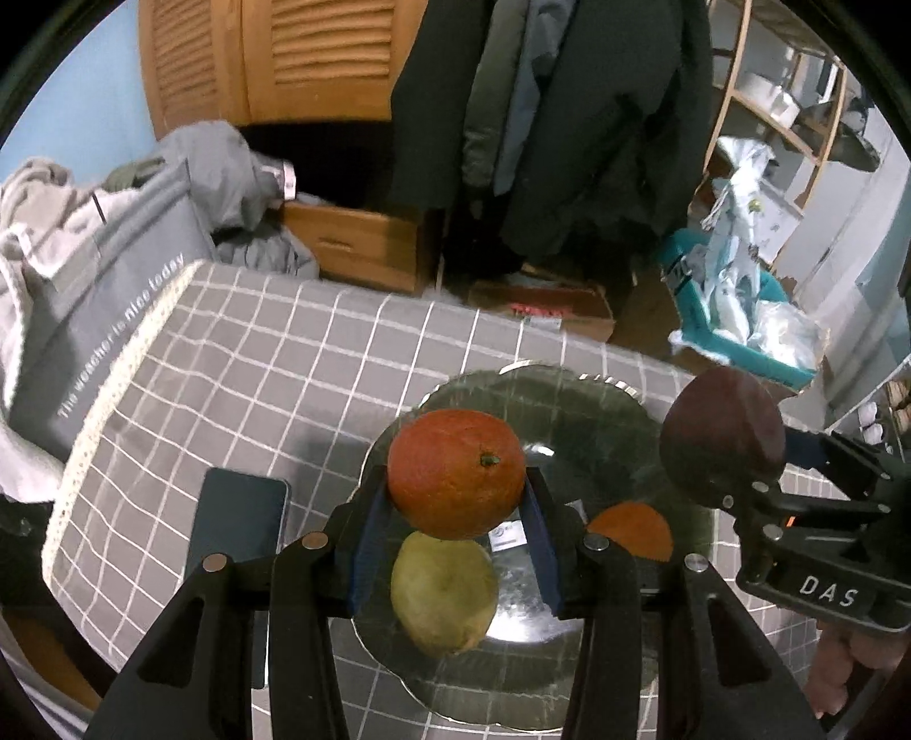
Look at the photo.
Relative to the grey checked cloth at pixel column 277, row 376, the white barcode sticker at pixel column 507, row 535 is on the right in the image.
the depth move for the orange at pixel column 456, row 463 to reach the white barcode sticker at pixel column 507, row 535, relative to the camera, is farther
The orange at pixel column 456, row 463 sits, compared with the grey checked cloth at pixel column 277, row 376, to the right in the photo.
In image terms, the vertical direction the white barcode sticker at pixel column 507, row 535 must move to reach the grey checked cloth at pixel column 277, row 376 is up.
